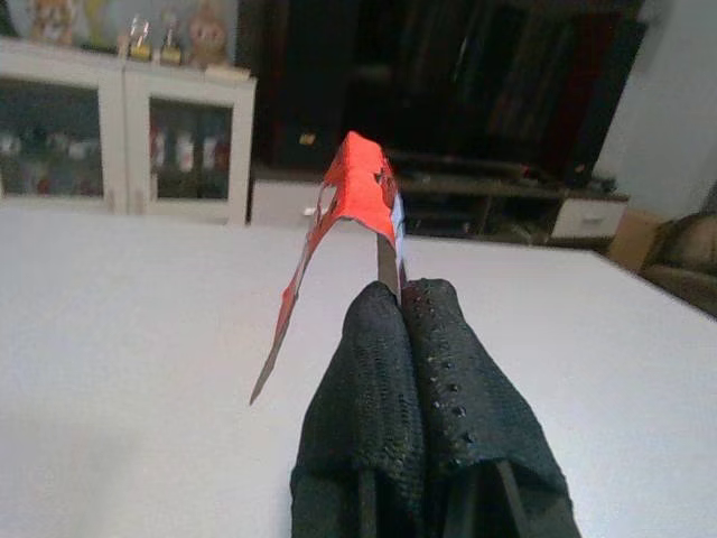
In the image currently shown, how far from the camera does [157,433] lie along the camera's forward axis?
0.948 feet

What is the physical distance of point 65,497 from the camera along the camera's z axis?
23.9 cm

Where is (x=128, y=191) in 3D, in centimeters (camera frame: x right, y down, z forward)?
(-61.9, -20.9, 119.6)

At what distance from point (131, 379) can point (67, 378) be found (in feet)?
0.135

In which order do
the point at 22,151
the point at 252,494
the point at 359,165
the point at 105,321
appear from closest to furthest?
the point at 359,165, the point at 252,494, the point at 105,321, the point at 22,151

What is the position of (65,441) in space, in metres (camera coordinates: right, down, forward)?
(-0.178, 0.102, 0.271)

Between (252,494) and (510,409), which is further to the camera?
(252,494)

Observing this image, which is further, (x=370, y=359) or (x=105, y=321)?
(x=105, y=321)

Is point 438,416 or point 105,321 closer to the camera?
point 438,416

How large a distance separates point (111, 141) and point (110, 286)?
860 millimetres

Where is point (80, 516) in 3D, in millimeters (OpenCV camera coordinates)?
(-144, 126, 231)

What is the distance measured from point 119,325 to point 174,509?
0.194 metres

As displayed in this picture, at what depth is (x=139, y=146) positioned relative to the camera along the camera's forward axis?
1.162 m

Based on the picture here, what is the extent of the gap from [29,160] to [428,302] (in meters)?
1.326

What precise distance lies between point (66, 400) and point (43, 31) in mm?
1228

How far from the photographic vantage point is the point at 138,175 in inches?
46.87

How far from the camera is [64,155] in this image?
43.99 inches

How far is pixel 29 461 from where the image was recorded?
25.4 centimetres

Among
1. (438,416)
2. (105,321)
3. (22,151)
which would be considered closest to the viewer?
(438,416)

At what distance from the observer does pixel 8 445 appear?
26.0 centimetres

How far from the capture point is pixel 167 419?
0.300m

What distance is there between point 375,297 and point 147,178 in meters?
1.280

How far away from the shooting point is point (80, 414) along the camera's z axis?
0.953 feet
